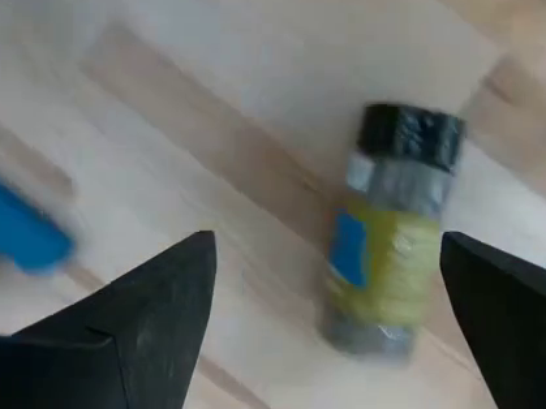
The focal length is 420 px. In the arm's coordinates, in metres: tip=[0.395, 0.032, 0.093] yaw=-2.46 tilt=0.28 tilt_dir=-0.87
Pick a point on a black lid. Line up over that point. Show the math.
Black lid: pixel (411, 133)
Spot straight below the gripper: (314, 197)
Offset right in the image: about 0.039 m
Offset up in the image: about 0.032 m
Image right, in the arm's axes = (cos(yaw), sin(yaw)) = (cos(-2.46), sin(-2.46)) = (-0.777, -0.630)
Image up, in the arm's axes = (-sin(yaw), cos(yaw)) = (0.630, -0.777)
Move = offset right * image right + offset up * image up = 0.039 * (-0.777, -0.630) + 0.032 * (0.630, -0.777) = (-0.010, -0.049) m
Target = tip + move = (0.395, 0.032) + (-0.010, -0.049) = (0.385, -0.017) m
Distance to move = sqrt((-0.010)^2 + (-0.049)^2) = 0.050 m
Lined up already (within 0.02 m)? 0.050 >= 0.02, so no
